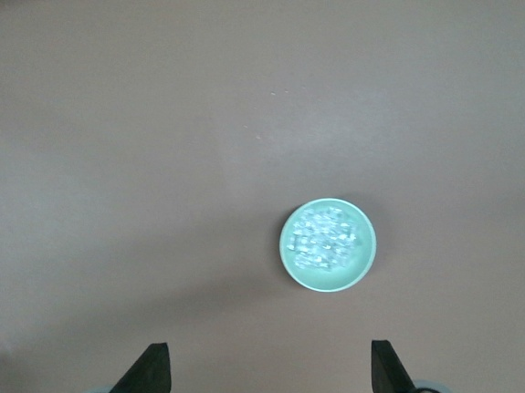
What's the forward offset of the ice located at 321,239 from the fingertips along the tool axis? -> 36.2 cm
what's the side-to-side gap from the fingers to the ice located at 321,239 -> Right by 5.5 cm
